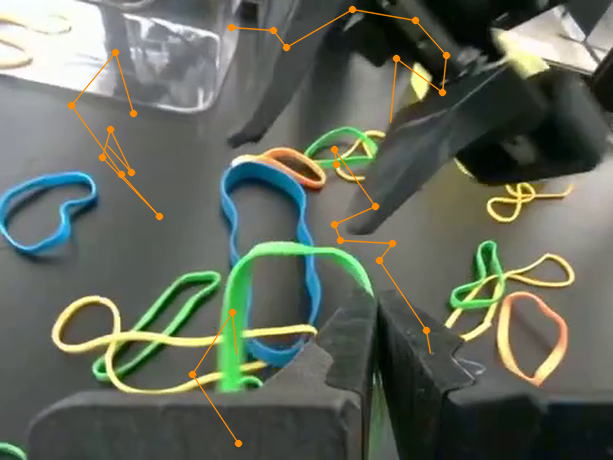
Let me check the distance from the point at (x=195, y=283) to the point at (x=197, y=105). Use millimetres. Around 175 mm.
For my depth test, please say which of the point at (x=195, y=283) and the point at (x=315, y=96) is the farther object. It's the point at (x=315, y=96).
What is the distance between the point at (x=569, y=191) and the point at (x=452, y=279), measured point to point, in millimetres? 198 mm
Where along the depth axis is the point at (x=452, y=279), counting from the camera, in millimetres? 294 mm from the camera.
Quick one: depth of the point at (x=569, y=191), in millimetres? It's 392 mm away.
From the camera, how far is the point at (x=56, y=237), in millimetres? That's 248 mm.
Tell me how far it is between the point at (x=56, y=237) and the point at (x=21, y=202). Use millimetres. 46 mm
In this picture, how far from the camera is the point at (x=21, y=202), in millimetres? Around 271 mm.
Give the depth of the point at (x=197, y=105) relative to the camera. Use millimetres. Close to 359 mm.
